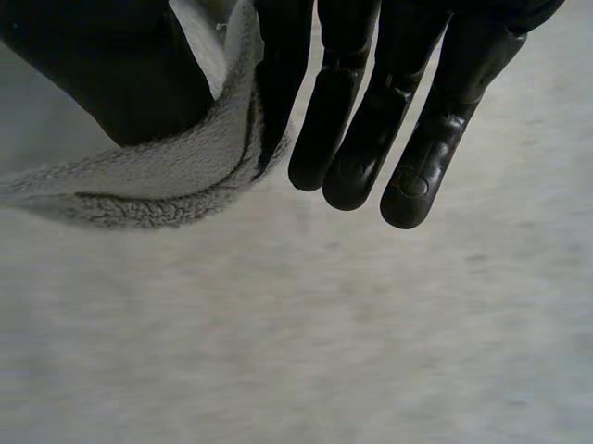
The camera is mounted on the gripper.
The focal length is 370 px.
point column 558, row 381 observed depth ... 641 mm
closer one (point column 162, row 355, point column 435, row 290) ... point column 162, row 355
camera range to point column 367, row 258 ... 596 mm
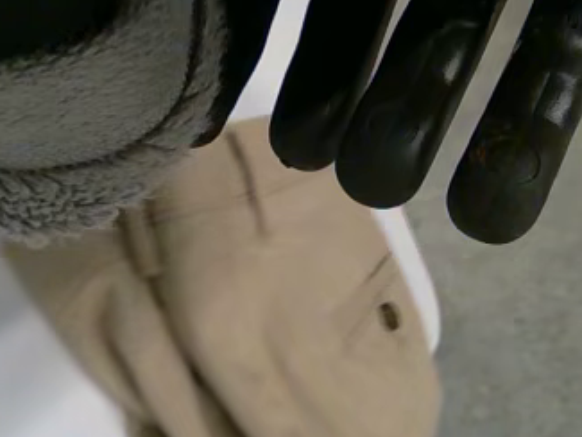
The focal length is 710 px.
point column 539, row 246 observed depth ... 645 mm
camera range to point column 518, row 423 ... 709 mm
